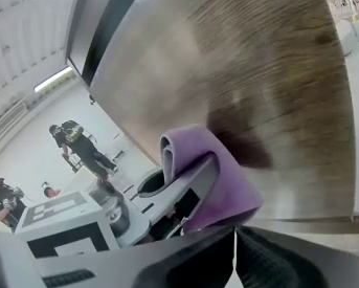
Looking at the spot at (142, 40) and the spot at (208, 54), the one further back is the spot at (142, 40).
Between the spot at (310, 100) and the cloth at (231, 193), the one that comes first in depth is the spot at (310, 100).
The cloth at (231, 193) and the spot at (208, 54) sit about 16 cm from each other.
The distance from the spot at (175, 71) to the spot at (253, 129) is 11 cm.
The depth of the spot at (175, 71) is 18 cm.
